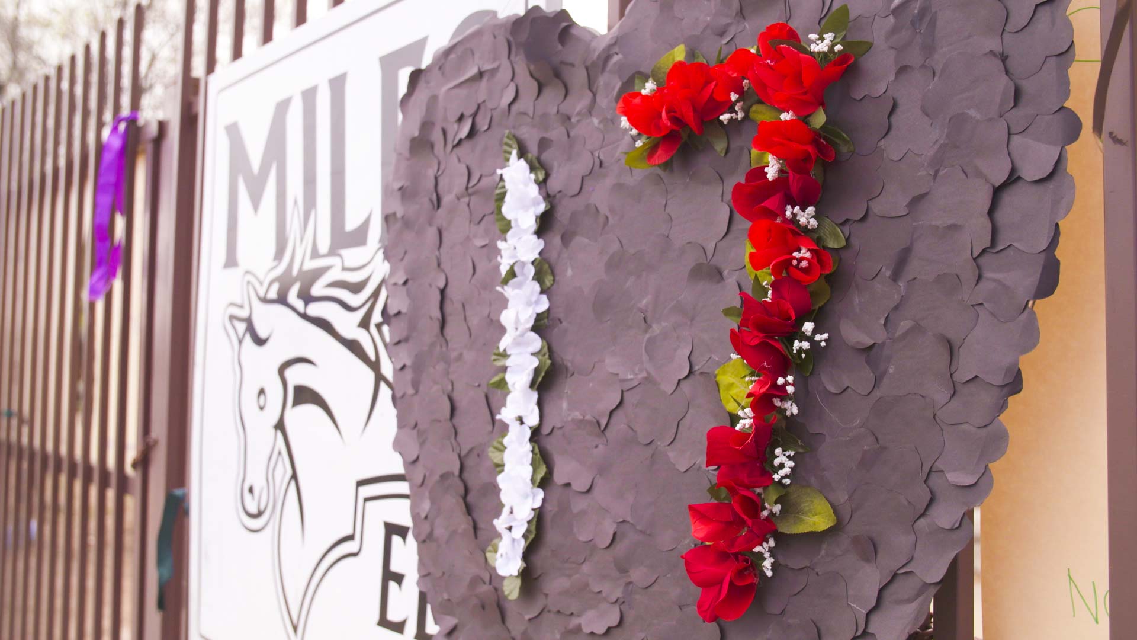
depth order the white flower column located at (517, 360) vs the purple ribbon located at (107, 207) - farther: The purple ribbon
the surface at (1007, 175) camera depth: 78.6 cm
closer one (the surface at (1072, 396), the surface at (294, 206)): The surface at (1072, 396)
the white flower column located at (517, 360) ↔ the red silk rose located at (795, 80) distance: 38.8 cm
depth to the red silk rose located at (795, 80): 83.5 cm
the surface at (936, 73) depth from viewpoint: 81.3 cm
